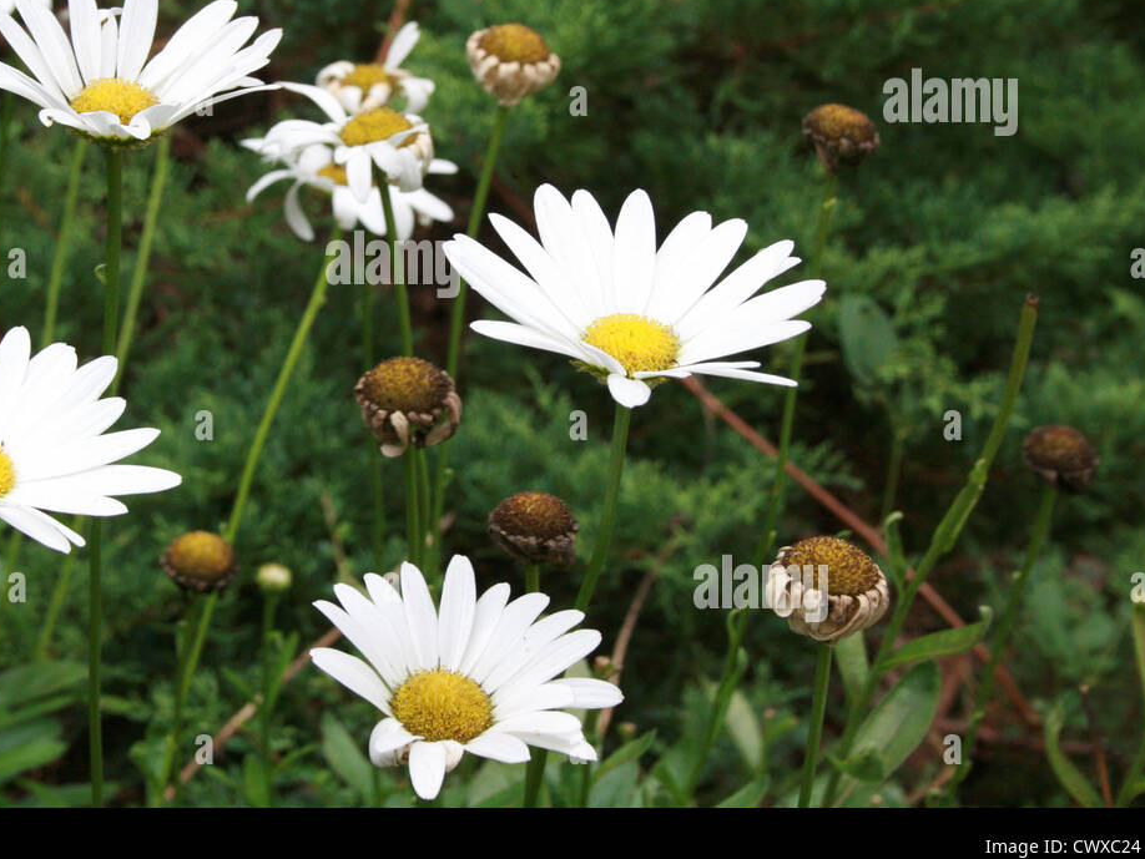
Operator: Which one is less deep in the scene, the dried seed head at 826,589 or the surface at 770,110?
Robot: dried seed head at 826,589
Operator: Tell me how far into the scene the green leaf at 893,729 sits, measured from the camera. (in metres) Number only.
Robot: 0.470
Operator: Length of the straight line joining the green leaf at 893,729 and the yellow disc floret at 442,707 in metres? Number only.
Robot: 0.118
